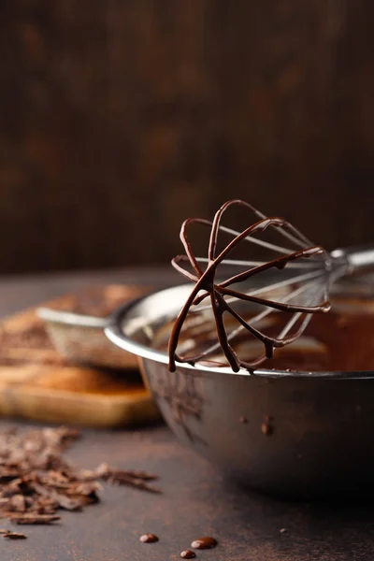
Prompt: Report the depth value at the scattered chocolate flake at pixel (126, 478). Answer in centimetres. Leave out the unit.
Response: 56.9

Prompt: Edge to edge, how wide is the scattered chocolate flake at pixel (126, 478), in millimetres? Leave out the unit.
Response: 7

